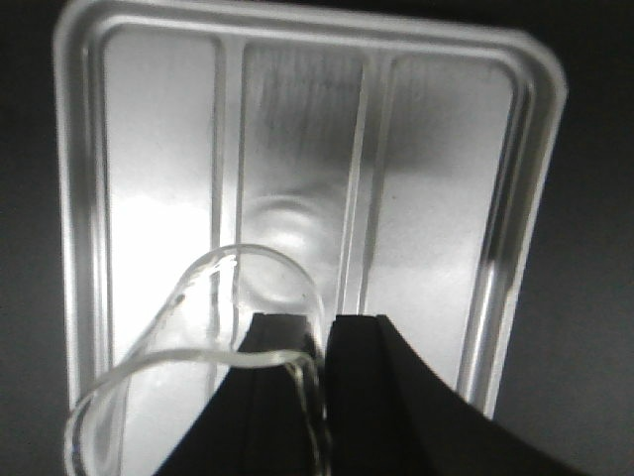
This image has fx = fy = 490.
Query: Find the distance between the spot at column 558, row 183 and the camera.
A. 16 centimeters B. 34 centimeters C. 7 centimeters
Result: A. 16 centimeters
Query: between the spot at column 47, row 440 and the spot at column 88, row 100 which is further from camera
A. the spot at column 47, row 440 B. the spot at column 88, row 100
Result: A. the spot at column 47, row 440
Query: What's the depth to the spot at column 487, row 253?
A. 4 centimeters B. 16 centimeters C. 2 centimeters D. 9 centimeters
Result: B. 16 centimeters
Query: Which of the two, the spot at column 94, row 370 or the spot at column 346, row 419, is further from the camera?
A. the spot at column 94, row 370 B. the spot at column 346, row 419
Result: A. the spot at column 94, row 370
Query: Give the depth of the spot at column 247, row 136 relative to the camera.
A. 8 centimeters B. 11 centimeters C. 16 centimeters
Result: C. 16 centimeters
